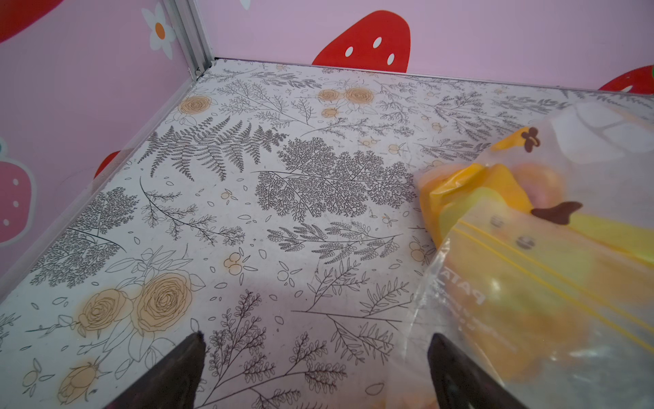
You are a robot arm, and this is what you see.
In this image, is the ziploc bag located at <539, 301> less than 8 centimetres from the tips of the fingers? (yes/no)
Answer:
No.
